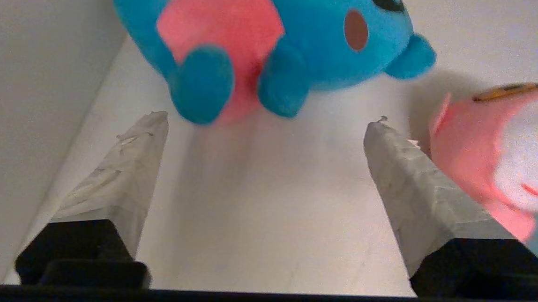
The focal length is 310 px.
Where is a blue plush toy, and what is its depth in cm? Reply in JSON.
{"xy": [278, 34], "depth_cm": 16.4}
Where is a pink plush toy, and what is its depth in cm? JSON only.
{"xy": [484, 125], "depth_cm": 20.4}
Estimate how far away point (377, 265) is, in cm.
19.4
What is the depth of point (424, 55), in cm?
18.1
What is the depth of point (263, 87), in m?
0.157
